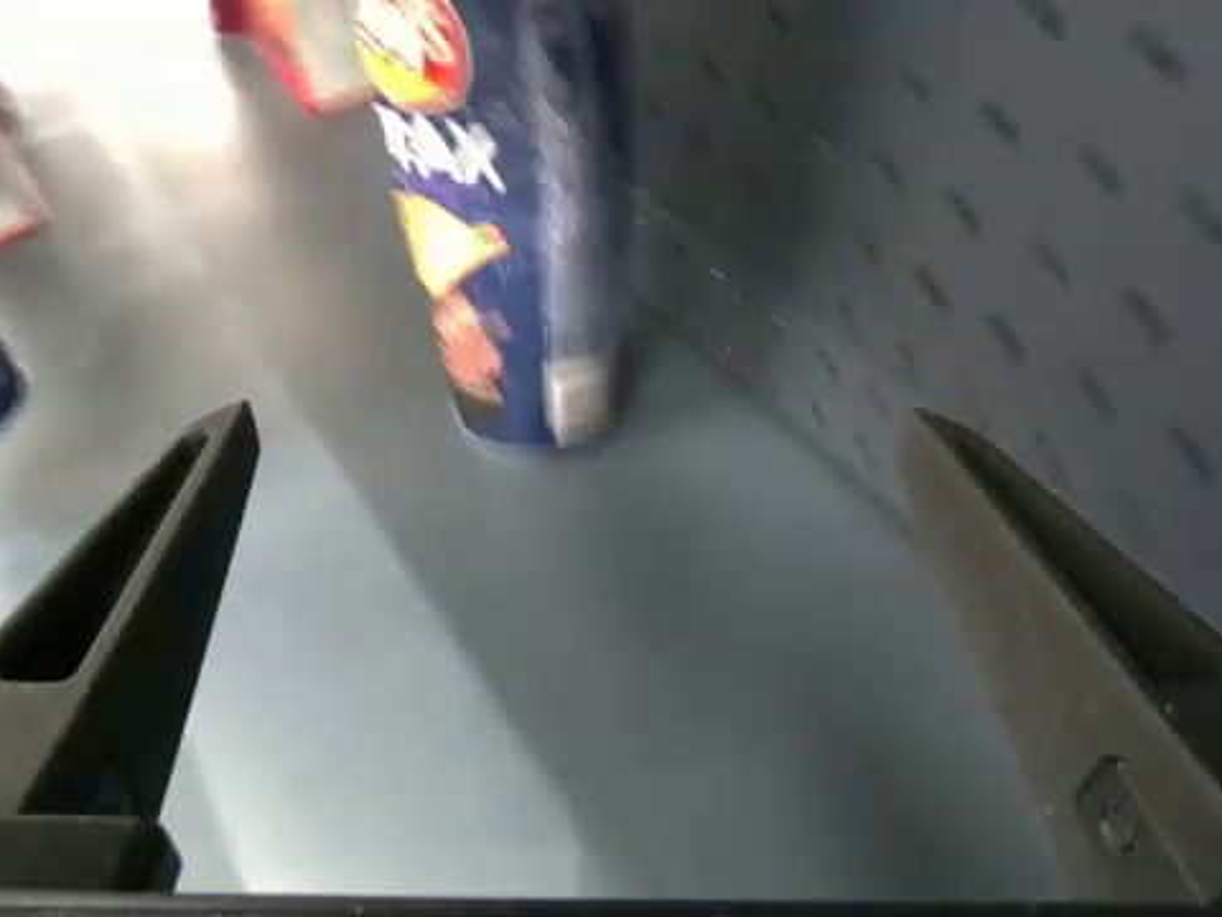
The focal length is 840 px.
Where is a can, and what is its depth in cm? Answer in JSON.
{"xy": [495, 72], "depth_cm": 21.2}
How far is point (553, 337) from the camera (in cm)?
28.2
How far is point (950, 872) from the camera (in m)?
0.24
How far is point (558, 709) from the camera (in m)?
0.28
